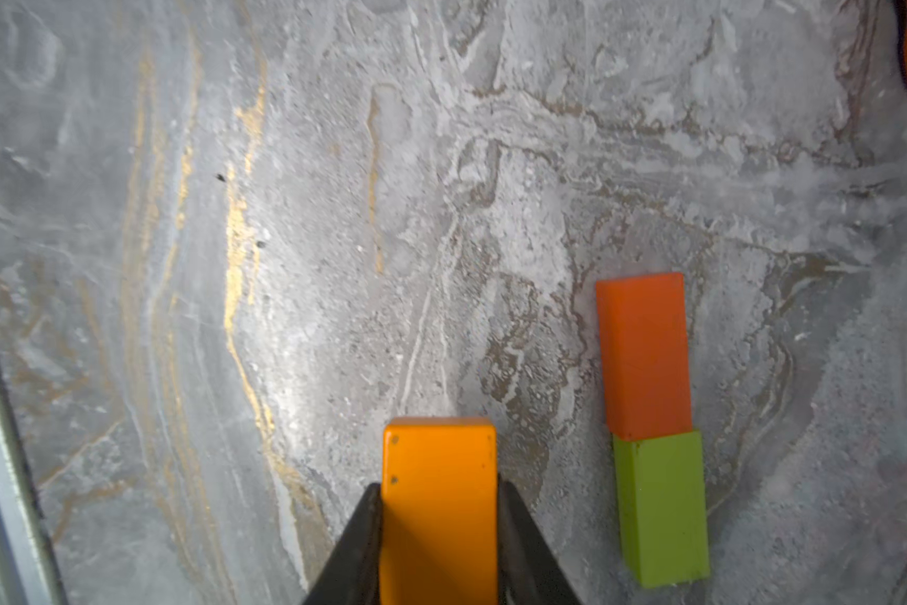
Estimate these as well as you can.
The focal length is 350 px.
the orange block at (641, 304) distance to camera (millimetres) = 138
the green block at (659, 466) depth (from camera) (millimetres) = 143
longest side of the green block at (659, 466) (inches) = 2.3
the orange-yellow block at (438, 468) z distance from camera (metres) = 0.083
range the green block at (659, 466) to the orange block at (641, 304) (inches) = 2.5
